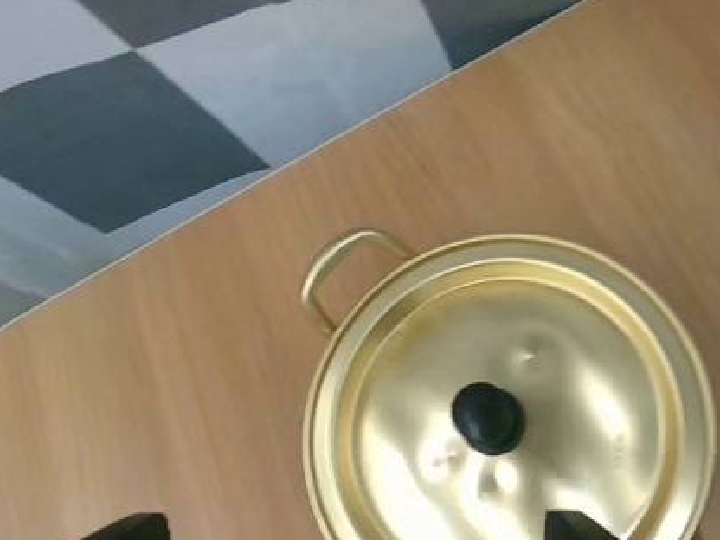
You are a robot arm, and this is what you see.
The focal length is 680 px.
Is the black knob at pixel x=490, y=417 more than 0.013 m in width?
Yes
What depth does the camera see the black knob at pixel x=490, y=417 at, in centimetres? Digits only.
25.3
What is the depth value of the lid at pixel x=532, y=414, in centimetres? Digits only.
28.4
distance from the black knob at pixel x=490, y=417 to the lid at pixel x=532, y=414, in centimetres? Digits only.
3.7
